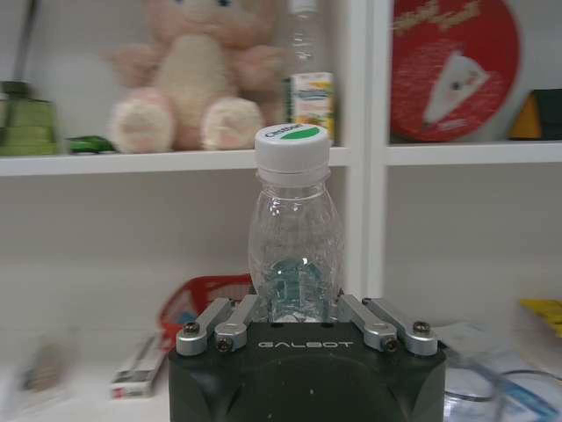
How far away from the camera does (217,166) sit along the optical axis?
0.343 metres

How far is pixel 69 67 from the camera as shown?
549mm

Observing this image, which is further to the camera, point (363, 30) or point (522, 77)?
point (522, 77)

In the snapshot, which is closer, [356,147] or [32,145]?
[356,147]

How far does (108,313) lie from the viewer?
640mm

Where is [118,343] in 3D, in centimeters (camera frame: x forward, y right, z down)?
(60.2, -28.3, 22.9)

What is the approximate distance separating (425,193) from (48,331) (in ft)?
2.396

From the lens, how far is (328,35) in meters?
0.409

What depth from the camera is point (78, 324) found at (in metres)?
0.649

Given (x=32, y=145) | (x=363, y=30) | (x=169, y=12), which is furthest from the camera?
(x=32, y=145)

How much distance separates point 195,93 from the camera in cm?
42.5

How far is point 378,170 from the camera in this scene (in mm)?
336

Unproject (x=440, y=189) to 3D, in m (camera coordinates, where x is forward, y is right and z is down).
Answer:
(0.564, 0.268, -0.040)

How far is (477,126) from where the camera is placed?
18.39 inches

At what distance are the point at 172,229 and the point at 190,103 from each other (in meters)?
0.251

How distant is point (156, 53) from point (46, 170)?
8.32 inches

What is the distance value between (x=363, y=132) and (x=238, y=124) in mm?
133

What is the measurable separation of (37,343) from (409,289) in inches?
26.06

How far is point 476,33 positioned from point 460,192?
0.237m

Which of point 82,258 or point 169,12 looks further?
point 82,258

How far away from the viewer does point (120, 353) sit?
0.573m

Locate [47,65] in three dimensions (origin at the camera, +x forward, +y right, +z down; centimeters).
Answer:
(55.1, -37.4, -24.2)

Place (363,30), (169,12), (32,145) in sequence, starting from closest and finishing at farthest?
(363,30) → (169,12) → (32,145)
